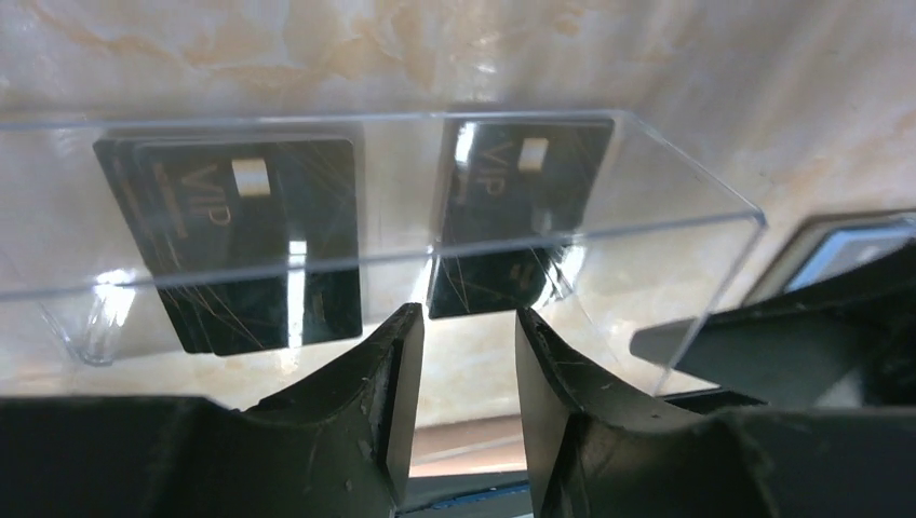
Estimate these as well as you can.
Measure how far the dark credit card at (x=233, y=205) is from the gripper's fingertips. Use cm. Digits only. -> 7.9
